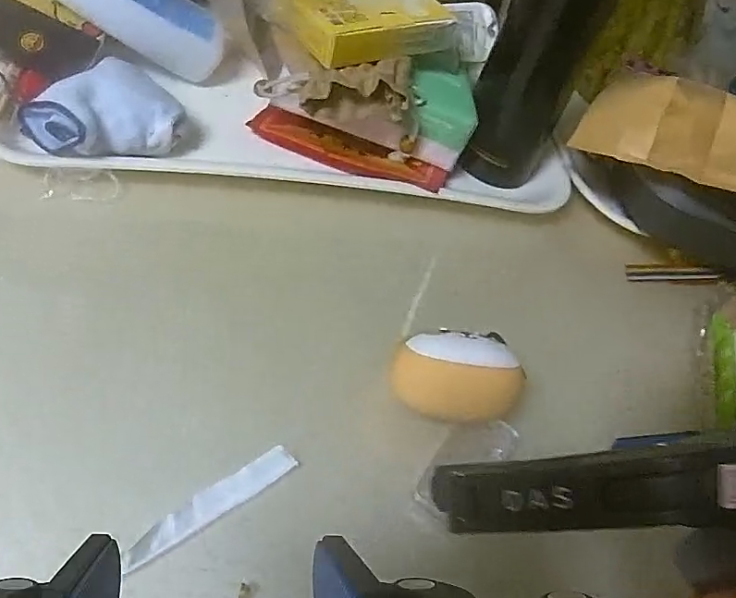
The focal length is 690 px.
<question>Is distance camera to the spot at [667, 589] smaller than 100 mm? Write 1 for yes and 0 for no.</question>
<answer>0</answer>
<question>Find which of the spot at [250, 338] and the spot at [631, 271] lies farther from the camera.</question>
<answer>the spot at [631, 271]</answer>
<question>what is distance of the spot at [388, 524] to the camera</question>
<answer>around 318 mm</answer>
<question>Is the camera more than 300 mm away from the spot at [672, 419]? Write 1 for yes and 0 for no.</question>
<answer>1</answer>
<question>depth of the spot at [329, 348]</question>
<answer>around 375 mm</answer>
<question>Is the spot at [536, 89] at less than 900 mm from the camera? Write 1 for yes and 0 for no.</question>
<answer>1</answer>
